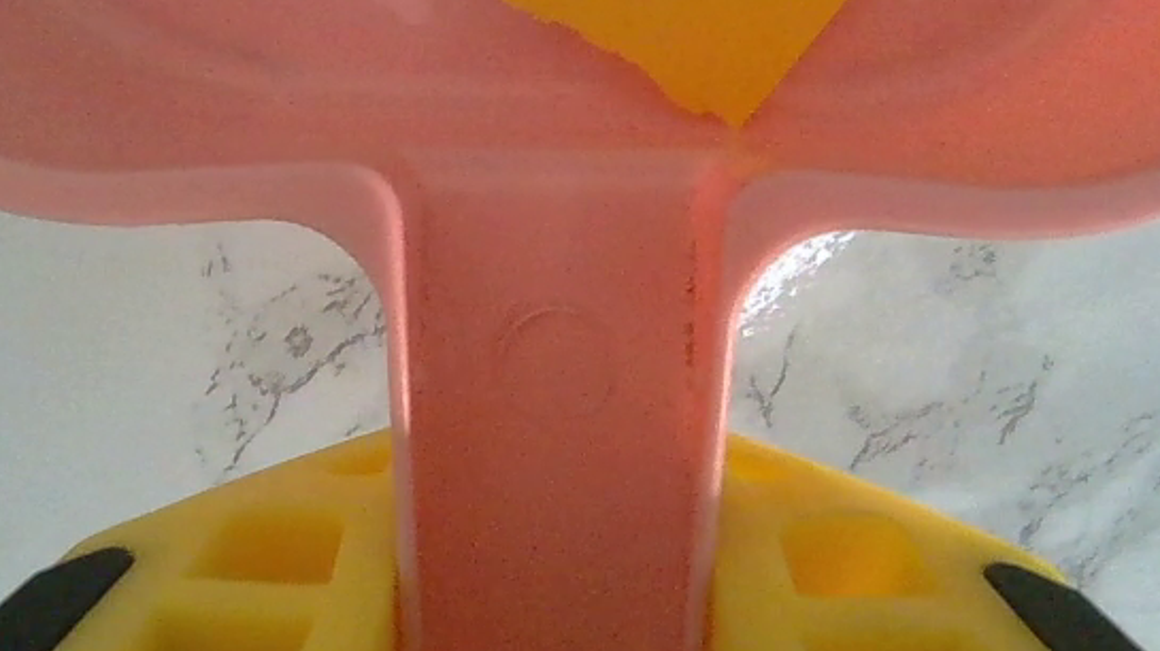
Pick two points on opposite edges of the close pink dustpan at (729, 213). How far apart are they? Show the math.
Real size ≈ 8.1 cm
Opposite edges: (32, 213), (1148, 213)
Apparent size = 1148 − 32 = 1116 px
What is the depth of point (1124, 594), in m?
0.150
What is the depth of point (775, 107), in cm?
8.7
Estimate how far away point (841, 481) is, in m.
0.080
